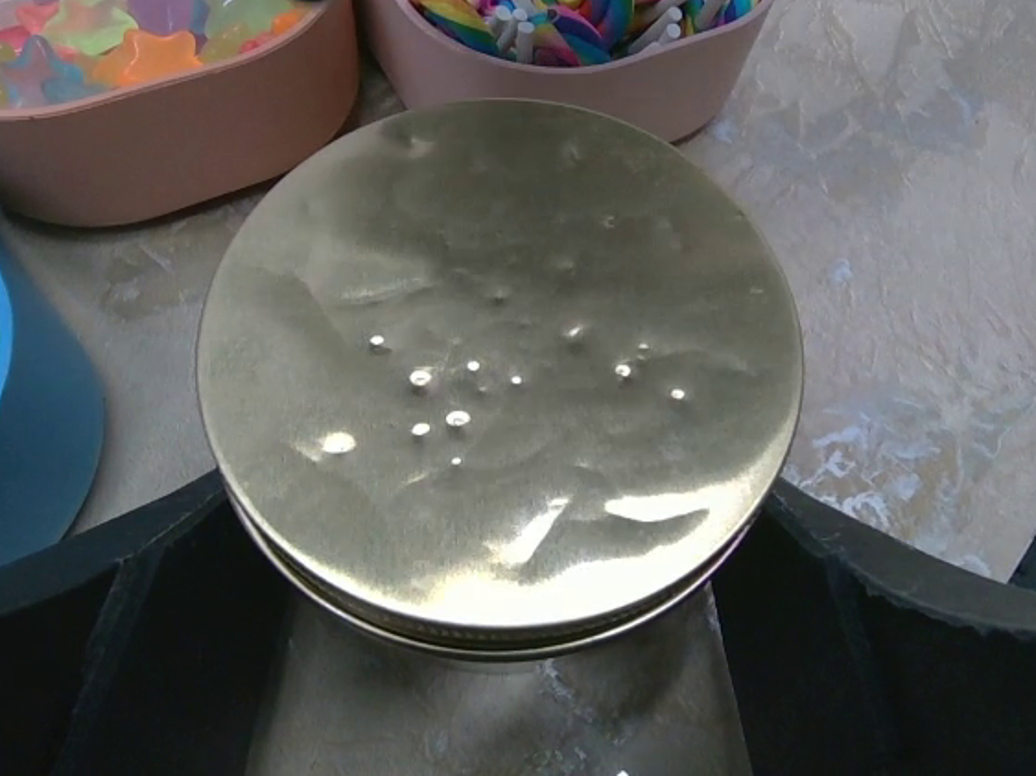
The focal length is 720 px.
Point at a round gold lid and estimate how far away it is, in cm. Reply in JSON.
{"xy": [502, 356], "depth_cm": 9.4}
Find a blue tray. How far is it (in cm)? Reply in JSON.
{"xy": [19, 480], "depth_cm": 11.5}
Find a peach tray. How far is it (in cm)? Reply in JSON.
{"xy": [120, 157], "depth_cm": 14.9}
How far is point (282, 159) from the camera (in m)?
0.17
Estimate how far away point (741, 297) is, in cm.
10.0
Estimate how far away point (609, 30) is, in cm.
16.9
